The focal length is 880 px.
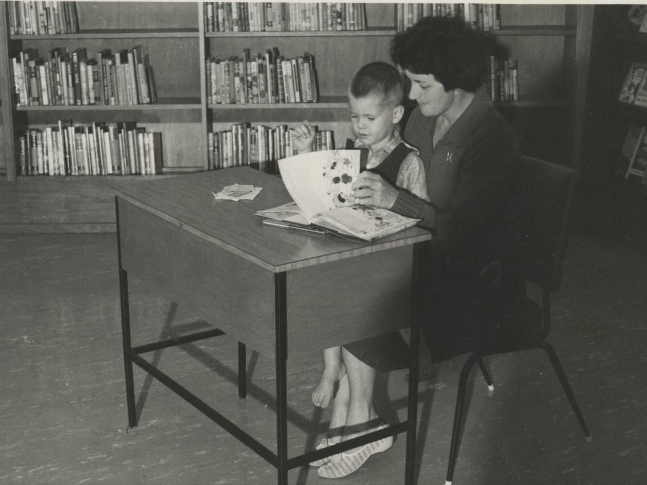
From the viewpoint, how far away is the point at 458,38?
249 centimetres

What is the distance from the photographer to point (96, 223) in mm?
4578

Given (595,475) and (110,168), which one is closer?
(595,475)

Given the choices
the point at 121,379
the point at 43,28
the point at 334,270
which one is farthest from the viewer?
the point at 43,28

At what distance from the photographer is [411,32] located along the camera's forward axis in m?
2.52

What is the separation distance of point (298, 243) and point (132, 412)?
98cm

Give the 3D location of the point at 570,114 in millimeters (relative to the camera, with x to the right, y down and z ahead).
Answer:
(1271, -658, 4559)

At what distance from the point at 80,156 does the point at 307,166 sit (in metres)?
2.82

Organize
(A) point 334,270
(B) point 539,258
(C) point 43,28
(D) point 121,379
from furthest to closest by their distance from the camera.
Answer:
(C) point 43,28 > (D) point 121,379 > (B) point 539,258 > (A) point 334,270

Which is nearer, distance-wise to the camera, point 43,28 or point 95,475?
point 95,475

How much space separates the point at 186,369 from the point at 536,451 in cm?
123

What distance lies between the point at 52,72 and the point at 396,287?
3.01 meters

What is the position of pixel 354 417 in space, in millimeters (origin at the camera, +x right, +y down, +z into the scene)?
(84, 476, 2406)

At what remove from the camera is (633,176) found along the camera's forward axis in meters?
4.45

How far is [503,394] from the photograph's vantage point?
2887 mm

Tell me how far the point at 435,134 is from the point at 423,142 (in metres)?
0.04

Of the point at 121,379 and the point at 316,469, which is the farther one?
the point at 121,379

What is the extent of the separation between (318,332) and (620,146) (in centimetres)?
303

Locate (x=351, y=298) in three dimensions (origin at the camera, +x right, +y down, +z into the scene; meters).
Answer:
(0.06, 0.13, 2.04)

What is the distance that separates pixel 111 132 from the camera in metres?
4.61

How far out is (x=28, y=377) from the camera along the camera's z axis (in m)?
3.00

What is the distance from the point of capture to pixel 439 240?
2.33 metres

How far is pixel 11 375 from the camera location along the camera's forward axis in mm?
3004
